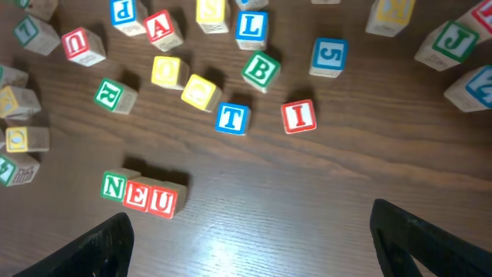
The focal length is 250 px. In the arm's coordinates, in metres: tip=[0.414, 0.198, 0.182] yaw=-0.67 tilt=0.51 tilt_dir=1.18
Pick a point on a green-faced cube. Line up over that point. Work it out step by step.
Green-faced cube: pixel (260, 73)
Where the gripper would land: (270, 179)
Gap right in the image ≈ -0.008 m
Gap up in the image ≈ 0.108 m
Image right, in the arm's axes = (cos(yaw), sin(yaw)) = (cos(-0.67), sin(-0.67)) = (0.784, -0.621)
Image up, in the arm's axes = (-sin(yaw), cos(yaw)) = (0.621, 0.784)
Move = gap right × image right + gap up × image up = -0.008 × (0.784, -0.621) + 0.108 × (0.621, 0.784) = (0.061, 0.090) m
New position = tip + move = (0.414, 0.198) + (0.061, 0.090) = (0.475, 0.288) m
Length of the move = √(0.061² + 0.090²) = 0.109 m
Lined up already (within 0.02 m)? 0.109 ≥ 0.02, so no
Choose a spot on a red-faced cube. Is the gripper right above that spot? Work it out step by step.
Red-faced cube: pixel (297, 111)
Where the gripper would land: (270, 179)
Gap right in the image ≈ 0.029 m
Gap up in the image ≈ 0.070 m
Image right, in the arm's axes = (cos(yaw), sin(yaw)) = (cos(-0.67), sin(-0.67)) = (0.784, -0.621)
Image up, in the arm's axes = (-sin(yaw), cos(yaw)) = (0.621, 0.784)
Move = gap right × image right + gap up × image up = 0.029 × (0.784, -0.621) + 0.070 × (0.621, 0.784) = (0.066, 0.037) m
New position = tip + move = (0.414, 0.198) + (0.066, 0.037) = (0.480, 0.235) m
Length of the move = √(0.066² + 0.037²) = 0.076 m
Lined up (within 0.02 m)? 0.076 ≥ 0.02, so no
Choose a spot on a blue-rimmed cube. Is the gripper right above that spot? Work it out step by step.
Blue-rimmed cube: pixel (251, 31)
Where the gripper would land: (270, 179)
Gap right in the image ≈ -0.016 m
Gap up in the image ≈ 0.153 m
Image right, in the arm's axes = (cos(yaw), sin(yaw)) = (cos(-0.67), sin(-0.67)) = (0.784, -0.621)
Image up, in the arm's axes = (-sin(yaw), cos(yaw)) = (0.621, 0.784)
Move = gap right × image right + gap up × image up = -0.016 × (0.784, -0.621) + 0.153 × (0.621, 0.784) = (0.082, 0.130) m
New position = tip + move = (0.414, 0.198) + (0.082, 0.130) = (0.496, 0.328) m
Length of the move = √(0.082² + 0.130²) = 0.154 m
Lined up (within 0.02 m)? 0.154 ≥ 0.02, so no
